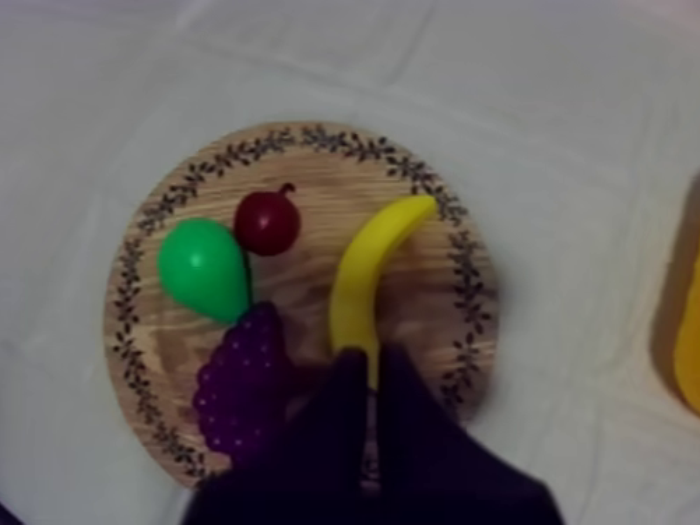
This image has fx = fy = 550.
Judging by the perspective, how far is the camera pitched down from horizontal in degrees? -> 77 degrees
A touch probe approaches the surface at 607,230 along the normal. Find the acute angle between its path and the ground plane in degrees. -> 90 degrees
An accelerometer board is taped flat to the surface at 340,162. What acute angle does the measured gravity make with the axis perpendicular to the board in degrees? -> 7 degrees
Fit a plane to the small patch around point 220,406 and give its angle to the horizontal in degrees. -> 6 degrees
